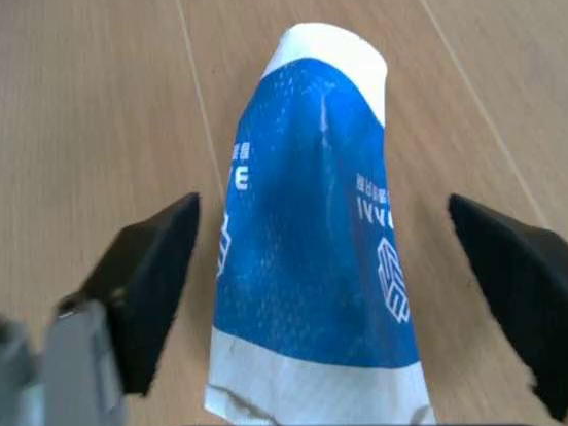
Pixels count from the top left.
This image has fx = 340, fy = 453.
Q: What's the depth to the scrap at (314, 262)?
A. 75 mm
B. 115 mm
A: B.
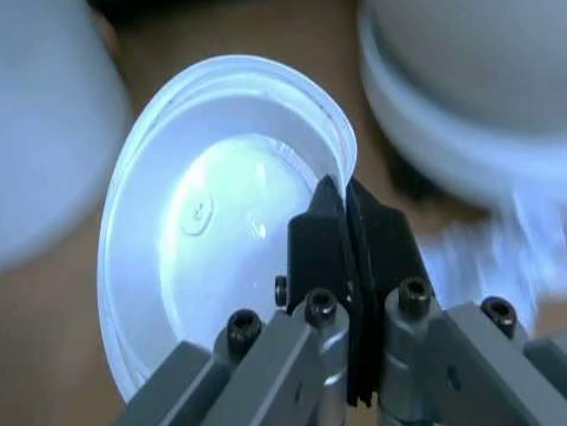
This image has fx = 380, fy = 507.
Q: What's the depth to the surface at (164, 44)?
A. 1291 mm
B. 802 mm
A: B.
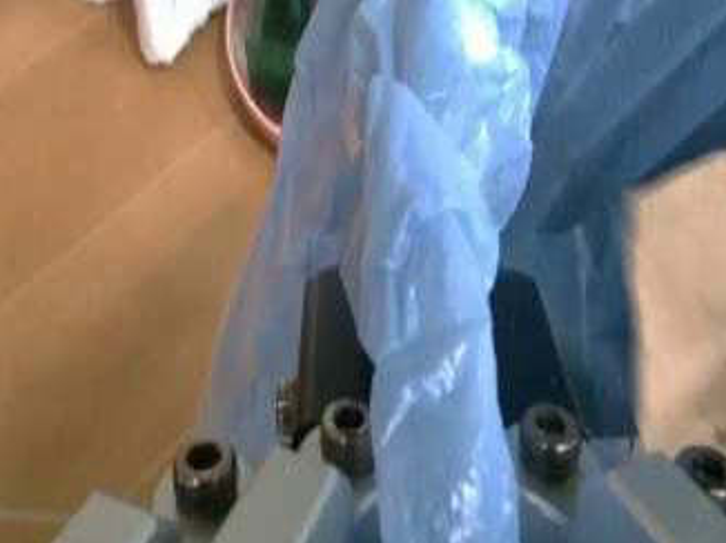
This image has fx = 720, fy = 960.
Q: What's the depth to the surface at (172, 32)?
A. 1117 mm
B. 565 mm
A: B.
